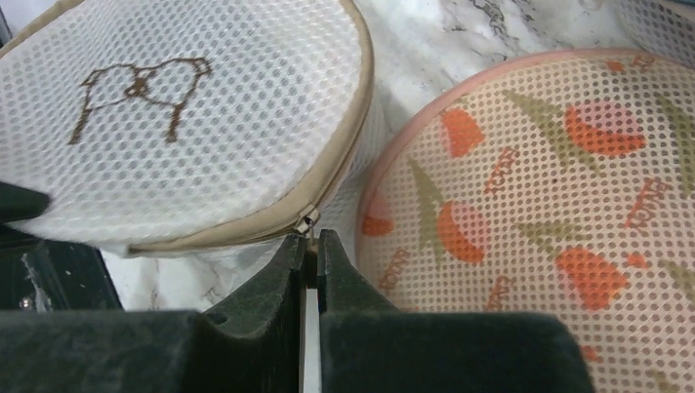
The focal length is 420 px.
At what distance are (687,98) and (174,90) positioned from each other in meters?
0.194

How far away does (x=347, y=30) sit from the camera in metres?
0.155

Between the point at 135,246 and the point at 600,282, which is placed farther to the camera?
the point at 600,282

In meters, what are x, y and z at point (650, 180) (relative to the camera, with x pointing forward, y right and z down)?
(0.158, 0.112, -0.006)

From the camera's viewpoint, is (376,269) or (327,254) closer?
(327,254)

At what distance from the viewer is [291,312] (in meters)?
0.077

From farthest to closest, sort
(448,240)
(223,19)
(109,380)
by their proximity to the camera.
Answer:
(448,240), (223,19), (109,380)

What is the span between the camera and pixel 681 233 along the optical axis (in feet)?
0.490

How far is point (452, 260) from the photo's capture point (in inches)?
7.39

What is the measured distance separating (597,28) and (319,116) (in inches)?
6.43

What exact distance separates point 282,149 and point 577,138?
119 millimetres

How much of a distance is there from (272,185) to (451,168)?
0.089 m

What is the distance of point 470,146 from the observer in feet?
0.612

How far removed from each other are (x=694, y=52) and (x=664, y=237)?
0.232 feet

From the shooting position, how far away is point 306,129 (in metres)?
0.142

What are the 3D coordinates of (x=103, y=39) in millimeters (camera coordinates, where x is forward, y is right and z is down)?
(165, -99, -64)

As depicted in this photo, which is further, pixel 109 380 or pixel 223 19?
pixel 223 19

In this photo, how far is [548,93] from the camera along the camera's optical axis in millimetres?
177

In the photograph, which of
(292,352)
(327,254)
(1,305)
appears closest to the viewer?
(292,352)

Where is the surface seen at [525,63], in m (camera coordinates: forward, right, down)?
(0.183, 0.077, -0.057)

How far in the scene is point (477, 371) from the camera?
0.104ft

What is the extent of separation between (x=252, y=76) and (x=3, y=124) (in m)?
0.090

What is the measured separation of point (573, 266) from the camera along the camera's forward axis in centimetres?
15.9
